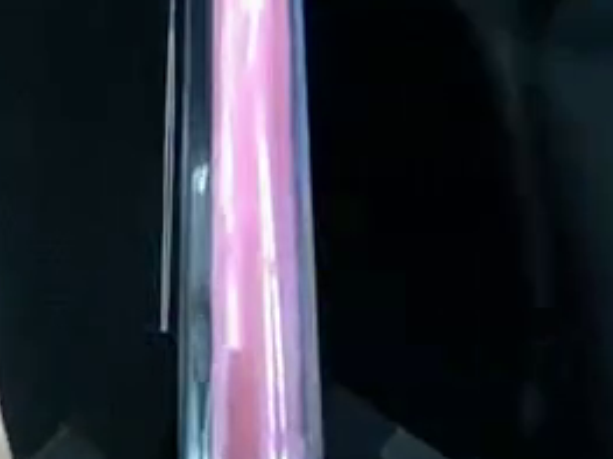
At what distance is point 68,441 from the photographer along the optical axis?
67 mm

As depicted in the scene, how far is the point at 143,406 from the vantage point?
0.252 ft

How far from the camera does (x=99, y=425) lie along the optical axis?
0.071 meters

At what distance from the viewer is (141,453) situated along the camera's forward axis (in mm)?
66

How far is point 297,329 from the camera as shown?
0.075 m
